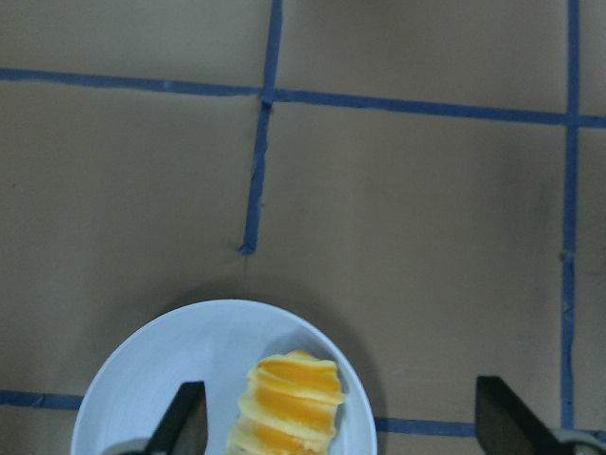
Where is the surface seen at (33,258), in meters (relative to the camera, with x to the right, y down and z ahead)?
(-0.198, 0.022, 0.325)

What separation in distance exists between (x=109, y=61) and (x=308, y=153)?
169 millimetres

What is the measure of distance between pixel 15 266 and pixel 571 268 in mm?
412

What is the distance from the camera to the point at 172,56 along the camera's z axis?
343 millimetres

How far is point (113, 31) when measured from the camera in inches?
13.53

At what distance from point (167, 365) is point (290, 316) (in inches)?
3.78

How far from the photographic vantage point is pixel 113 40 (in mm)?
343

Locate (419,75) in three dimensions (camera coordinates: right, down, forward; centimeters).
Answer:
(9.1, -11.8, 34.4)

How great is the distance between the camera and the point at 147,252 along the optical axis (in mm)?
327

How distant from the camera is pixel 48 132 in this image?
0.335m

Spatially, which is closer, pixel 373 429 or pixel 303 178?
pixel 373 429

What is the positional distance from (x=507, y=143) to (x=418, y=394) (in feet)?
0.656

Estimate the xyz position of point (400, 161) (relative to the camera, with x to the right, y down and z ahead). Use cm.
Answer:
(7.4, -5.0, 33.6)

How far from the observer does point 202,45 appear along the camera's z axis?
344 millimetres

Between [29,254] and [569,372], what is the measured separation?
1.333ft

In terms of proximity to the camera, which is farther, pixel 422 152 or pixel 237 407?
pixel 422 152

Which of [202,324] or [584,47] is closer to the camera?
[202,324]

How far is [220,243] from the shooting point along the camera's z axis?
1.078 ft

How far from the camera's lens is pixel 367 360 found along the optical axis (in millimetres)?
321

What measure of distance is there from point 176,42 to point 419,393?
32.1 cm

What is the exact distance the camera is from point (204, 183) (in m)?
0.333

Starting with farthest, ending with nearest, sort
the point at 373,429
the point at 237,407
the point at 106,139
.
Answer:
the point at 106,139, the point at 237,407, the point at 373,429

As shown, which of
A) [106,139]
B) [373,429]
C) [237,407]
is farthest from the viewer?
[106,139]
